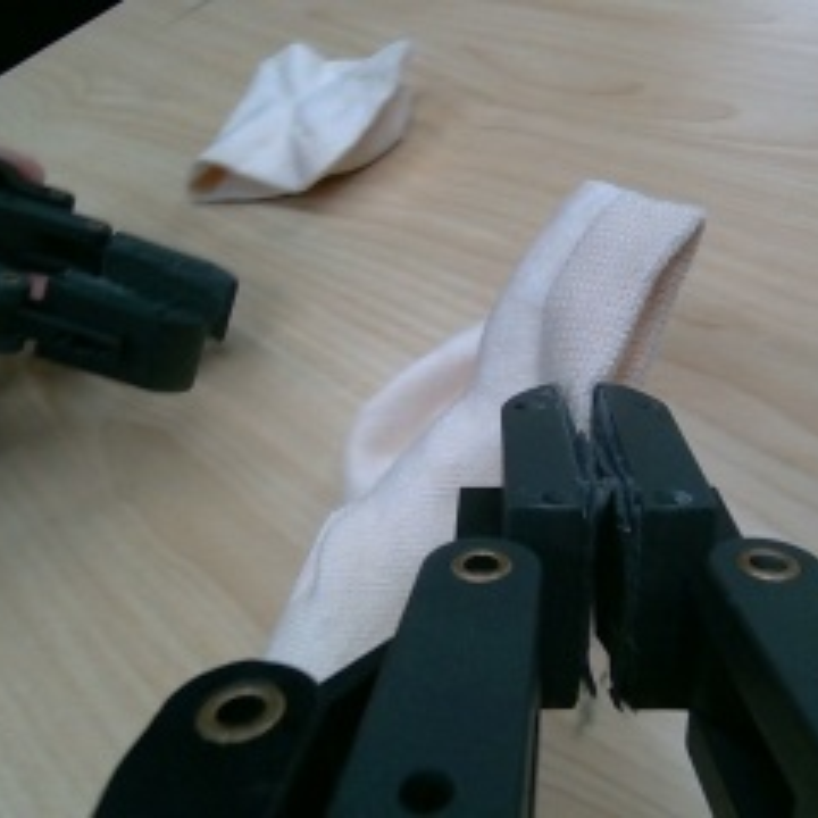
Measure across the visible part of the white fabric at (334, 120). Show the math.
Physical size ≈ 7.8 cm
Edge pixels: (227, 124), (408, 118)
Apparent size = √((408 − 227)² + (124 − 118)²) = 181 px
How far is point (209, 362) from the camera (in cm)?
24.7
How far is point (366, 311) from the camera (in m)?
0.246
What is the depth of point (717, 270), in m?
0.223
